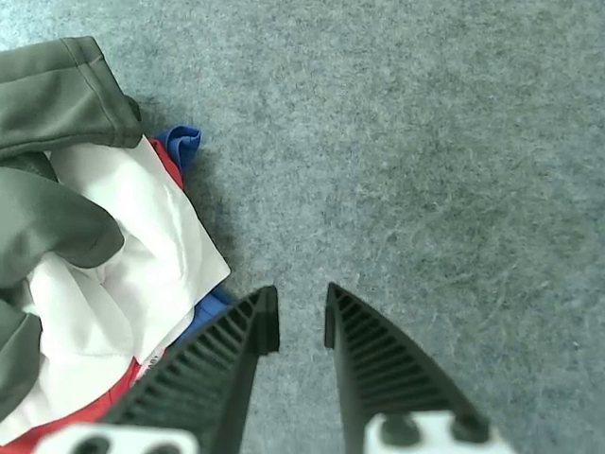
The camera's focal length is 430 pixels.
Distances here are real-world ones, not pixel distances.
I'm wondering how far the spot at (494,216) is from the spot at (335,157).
It comes to 11.5 cm.
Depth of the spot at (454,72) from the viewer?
30.3 cm, roughly.
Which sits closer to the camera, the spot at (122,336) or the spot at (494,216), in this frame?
Should be the spot at (122,336).
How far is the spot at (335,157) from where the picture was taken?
I'd estimate 30.1 cm.
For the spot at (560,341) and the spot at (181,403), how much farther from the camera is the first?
Something like 19.4 cm.
